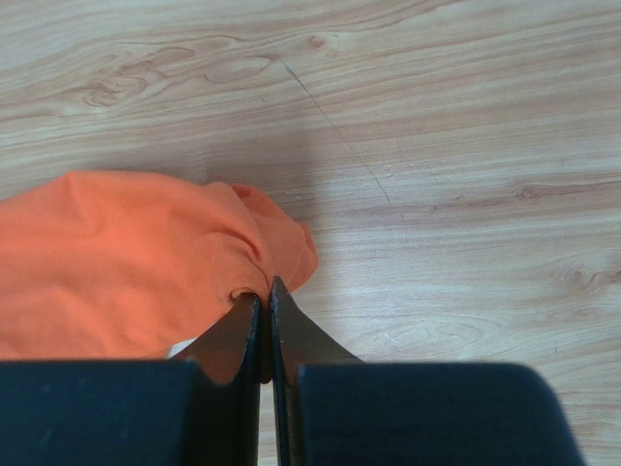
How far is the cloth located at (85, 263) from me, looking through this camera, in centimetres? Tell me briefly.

The cloth located at (85, 263) appears at a camera distance of 25.3 centimetres.

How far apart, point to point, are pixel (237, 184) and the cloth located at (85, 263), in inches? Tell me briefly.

Straight-line distance, pixel (237, 184) to the cloth located at (85, 263): 4.3 inches.

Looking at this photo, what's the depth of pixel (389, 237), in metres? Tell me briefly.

The camera sees pixel (389, 237) at a depth of 0.266 metres.

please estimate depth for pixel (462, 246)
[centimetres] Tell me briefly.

Along the camera's viewing axis, pixel (462, 246) is 26.5 centimetres out.

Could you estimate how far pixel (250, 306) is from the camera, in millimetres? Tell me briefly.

The estimated depth of pixel (250, 306) from the camera is 109 millimetres.

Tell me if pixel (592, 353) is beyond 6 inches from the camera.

Yes

